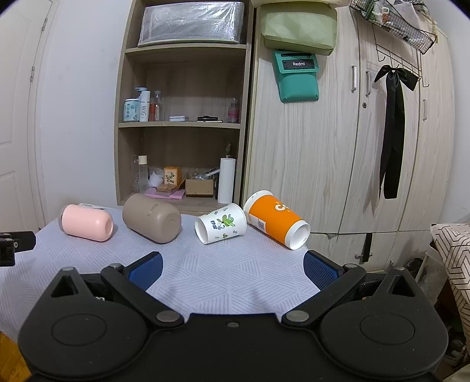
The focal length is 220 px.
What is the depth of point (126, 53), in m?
0.61
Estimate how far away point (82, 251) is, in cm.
32.0
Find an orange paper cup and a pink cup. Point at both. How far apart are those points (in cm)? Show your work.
Orange paper cup: pixel (271, 217), depth ~ 42.8 cm
Pink cup: pixel (77, 220), depth ~ 34.0 cm
Difference in the image plane ~ 37.2 cm
Depth difference = 42.8 - 34.0 = 8.8 cm
Total distance = sqrt(difference in the image plane**2 + depth difference**2) = sqrt(37.2**2 + 8.8**2) = 38.2 cm
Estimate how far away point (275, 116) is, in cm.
65.0
